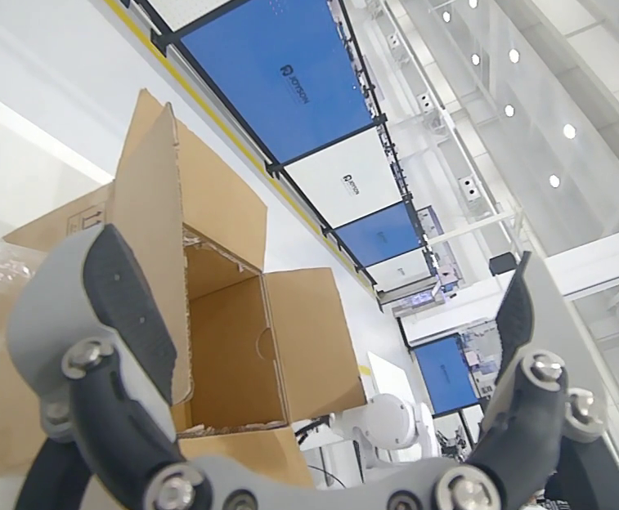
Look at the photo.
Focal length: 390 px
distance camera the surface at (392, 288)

~645.0 centimeters

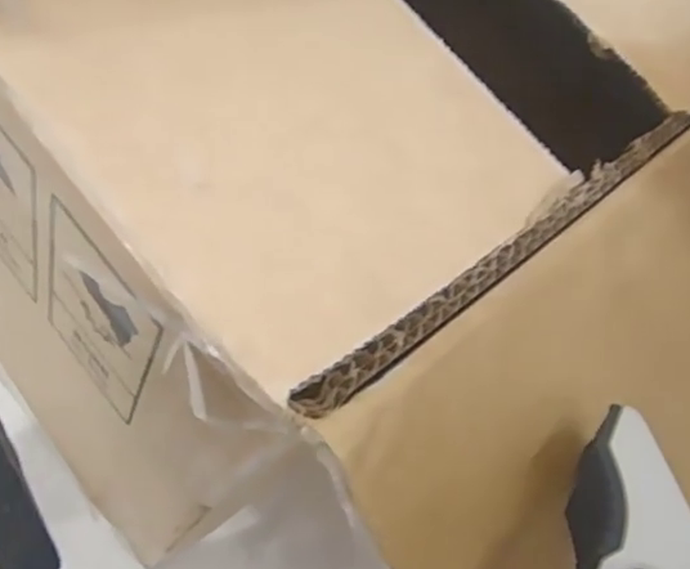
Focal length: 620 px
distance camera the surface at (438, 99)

~14.6 centimeters

